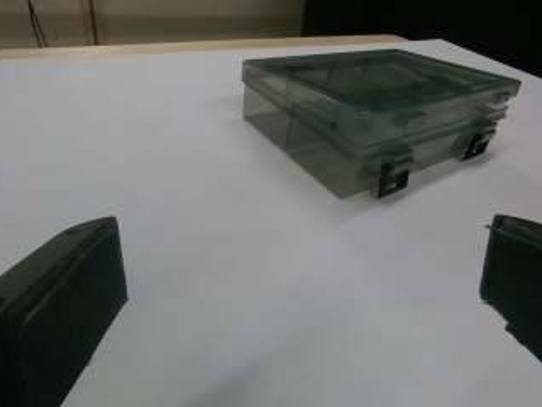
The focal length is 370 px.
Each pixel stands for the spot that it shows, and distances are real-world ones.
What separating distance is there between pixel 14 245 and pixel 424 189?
25.6cm

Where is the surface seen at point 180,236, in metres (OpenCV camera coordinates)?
(-0.049, 0.018, 0.195)

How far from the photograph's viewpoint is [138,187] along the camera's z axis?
221 mm

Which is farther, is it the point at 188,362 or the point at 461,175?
the point at 461,175

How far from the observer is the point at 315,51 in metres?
0.493

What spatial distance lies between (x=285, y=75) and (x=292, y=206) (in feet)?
0.320

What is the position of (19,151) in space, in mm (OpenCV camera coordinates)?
(-161, -33, 229)

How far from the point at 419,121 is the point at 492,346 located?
5.58 inches

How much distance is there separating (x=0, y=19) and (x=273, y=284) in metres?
1.436

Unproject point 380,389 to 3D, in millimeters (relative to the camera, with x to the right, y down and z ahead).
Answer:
(44, 75, 148)

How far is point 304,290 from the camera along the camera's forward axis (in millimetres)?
181

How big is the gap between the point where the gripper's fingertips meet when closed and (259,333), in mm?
69

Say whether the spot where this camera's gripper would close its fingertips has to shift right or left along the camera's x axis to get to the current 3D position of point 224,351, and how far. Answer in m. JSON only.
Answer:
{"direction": "left", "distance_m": 0.028}

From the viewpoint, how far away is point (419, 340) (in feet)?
0.554

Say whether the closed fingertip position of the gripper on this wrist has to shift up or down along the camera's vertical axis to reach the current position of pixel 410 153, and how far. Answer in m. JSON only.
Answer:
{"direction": "up", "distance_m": 0.040}

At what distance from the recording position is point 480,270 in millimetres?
212

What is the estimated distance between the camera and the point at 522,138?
0.373 metres

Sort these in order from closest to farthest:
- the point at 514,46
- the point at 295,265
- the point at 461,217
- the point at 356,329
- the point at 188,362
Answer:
the point at 188,362
the point at 356,329
the point at 295,265
the point at 461,217
the point at 514,46

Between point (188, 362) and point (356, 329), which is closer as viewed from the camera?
point (188, 362)

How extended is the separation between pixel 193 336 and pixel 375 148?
0.501 ft

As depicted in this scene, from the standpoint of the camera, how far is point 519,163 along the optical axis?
1.072 ft

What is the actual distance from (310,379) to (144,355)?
0.067 meters

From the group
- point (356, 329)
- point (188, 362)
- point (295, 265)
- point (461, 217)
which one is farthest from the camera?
point (461, 217)

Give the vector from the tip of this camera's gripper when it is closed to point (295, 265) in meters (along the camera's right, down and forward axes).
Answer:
(0.004, 0.026, 0.080)

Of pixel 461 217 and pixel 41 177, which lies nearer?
pixel 41 177

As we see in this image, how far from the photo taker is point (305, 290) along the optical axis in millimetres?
181

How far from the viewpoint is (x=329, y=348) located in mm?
159
